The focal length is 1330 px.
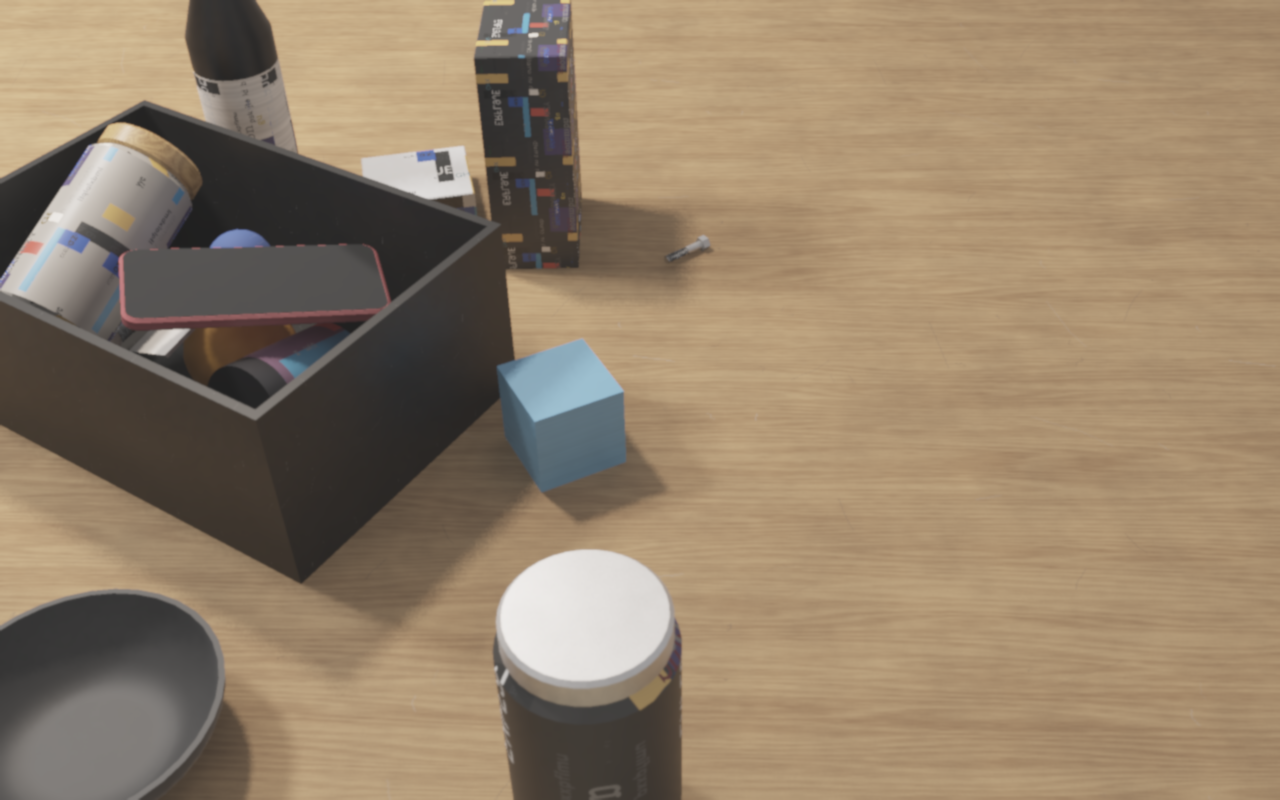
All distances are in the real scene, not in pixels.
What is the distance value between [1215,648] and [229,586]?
52.1cm

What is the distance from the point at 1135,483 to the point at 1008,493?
0.075 m

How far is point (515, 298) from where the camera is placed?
921 mm

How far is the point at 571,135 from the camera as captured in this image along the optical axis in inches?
34.76

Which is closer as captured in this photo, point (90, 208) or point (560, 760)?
point (560, 760)

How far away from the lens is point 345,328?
0.791 m

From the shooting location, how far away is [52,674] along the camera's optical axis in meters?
0.668

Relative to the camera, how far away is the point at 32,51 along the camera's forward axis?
1225 mm

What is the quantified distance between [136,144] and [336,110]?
342 mm

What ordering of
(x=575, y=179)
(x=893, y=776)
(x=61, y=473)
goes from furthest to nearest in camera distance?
1. (x=575, y=179)
2. (x=61, y=473)
3. (x=893, y=776)

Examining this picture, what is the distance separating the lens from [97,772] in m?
0.632

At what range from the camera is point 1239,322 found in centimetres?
88.5

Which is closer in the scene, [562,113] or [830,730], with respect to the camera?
[830,730]

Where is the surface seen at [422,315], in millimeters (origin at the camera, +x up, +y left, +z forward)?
(47, 121, 737)

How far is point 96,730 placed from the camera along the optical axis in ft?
2.134

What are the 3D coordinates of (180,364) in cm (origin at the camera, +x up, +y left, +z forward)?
(2.3, 30.0, 86.8)

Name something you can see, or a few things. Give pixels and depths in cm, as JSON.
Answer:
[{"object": "bolt", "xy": [698, 245], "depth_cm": 95.4}, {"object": "jar", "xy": [102, 226], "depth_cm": 78.2}]

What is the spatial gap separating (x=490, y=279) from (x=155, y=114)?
28.6 centimetres
